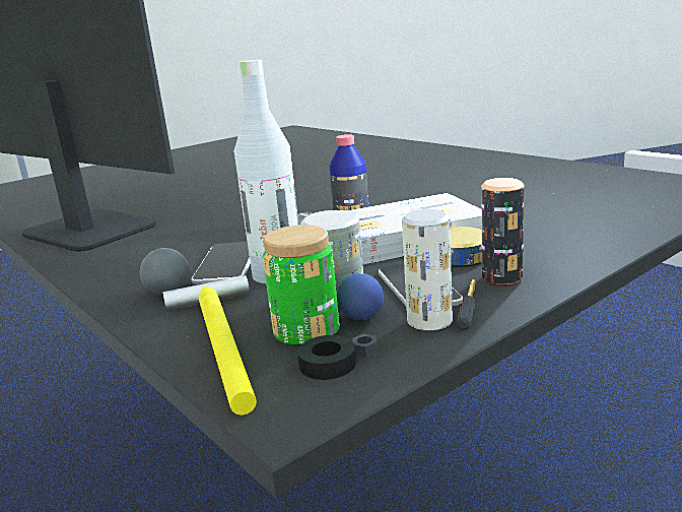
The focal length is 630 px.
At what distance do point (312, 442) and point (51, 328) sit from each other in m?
2.26

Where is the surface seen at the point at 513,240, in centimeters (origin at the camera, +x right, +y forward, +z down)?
(21.9, 80.1, -2.0)

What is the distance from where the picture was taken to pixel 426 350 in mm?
688

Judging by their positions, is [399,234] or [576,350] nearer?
[399,234]

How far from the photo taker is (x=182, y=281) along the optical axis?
2.875 feet

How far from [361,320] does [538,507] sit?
907 millimetres

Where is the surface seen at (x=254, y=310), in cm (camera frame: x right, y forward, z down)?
(-11.2, 82.5, 7.0)

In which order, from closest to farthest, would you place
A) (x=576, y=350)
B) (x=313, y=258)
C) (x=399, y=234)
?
1. (x=313, y=258)
2. (x=399, y=234)
3. (x=576, y=350)

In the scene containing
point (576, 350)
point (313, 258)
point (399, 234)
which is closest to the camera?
point (313, 258)

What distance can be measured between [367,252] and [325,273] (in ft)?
0.80

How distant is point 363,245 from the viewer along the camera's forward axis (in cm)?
93.0

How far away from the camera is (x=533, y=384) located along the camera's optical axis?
73.17 inches

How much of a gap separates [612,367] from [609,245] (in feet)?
3.68

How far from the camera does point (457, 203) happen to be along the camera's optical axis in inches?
41.24

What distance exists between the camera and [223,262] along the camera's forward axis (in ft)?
3.21

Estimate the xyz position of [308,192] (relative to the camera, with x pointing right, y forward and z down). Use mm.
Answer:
(-71, 1363, -136)

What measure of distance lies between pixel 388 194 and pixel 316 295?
0.63 meters

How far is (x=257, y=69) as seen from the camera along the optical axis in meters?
0.82

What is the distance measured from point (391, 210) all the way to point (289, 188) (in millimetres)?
227

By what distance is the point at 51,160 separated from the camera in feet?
3.85

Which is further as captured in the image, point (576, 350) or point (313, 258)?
point (576, 350)

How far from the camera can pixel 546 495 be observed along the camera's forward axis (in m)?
1.44
